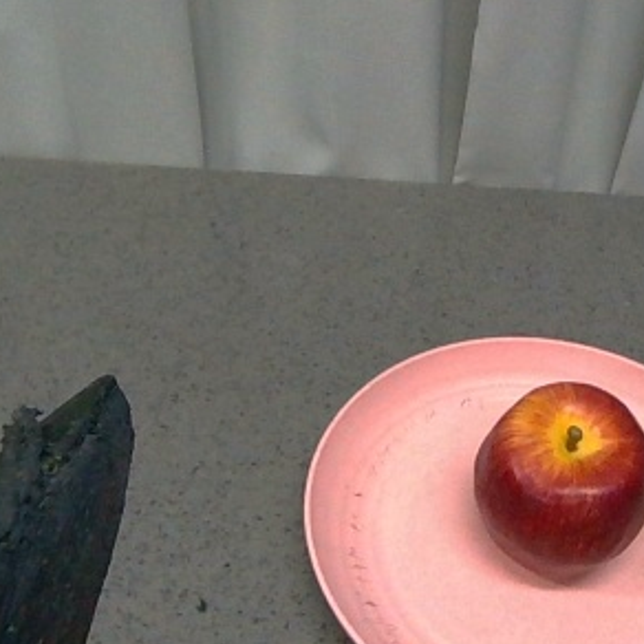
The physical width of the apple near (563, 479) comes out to 8.2 cm.
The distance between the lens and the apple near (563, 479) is 36.5 cm.
